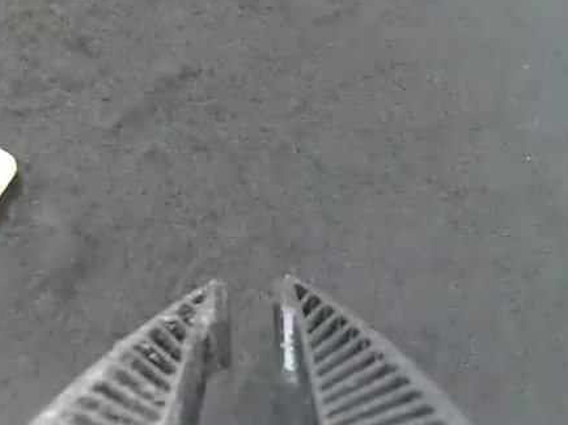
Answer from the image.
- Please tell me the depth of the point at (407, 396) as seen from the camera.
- 97 mm
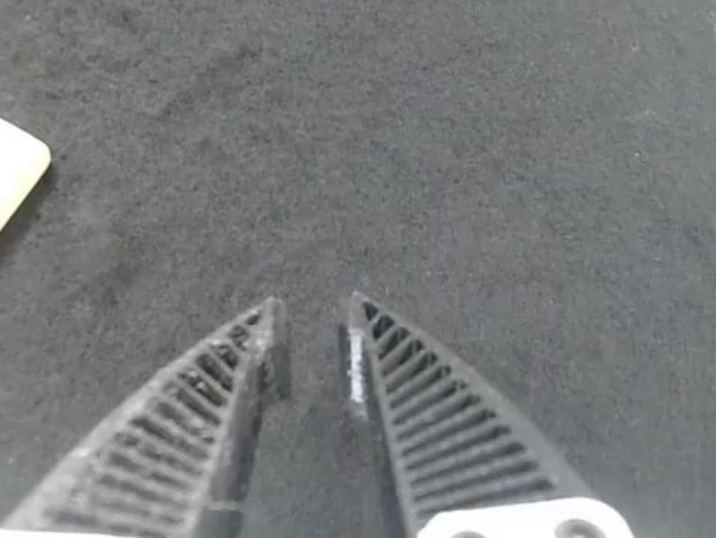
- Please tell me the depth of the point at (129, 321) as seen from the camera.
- 163 mm
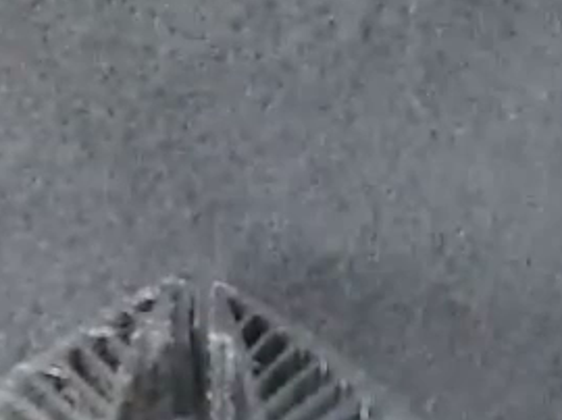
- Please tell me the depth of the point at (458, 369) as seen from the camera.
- 139 mm
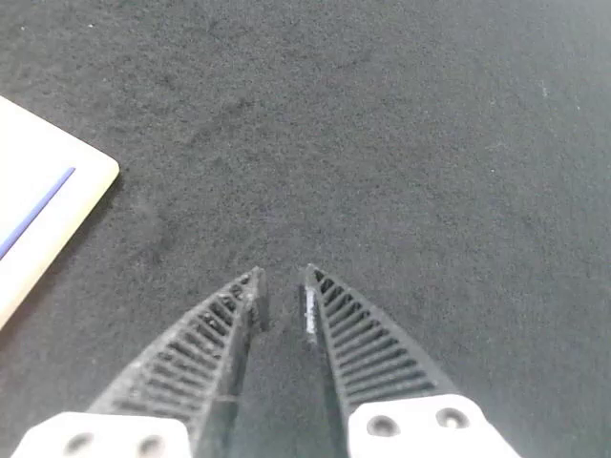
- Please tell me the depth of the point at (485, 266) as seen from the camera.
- 209 mm
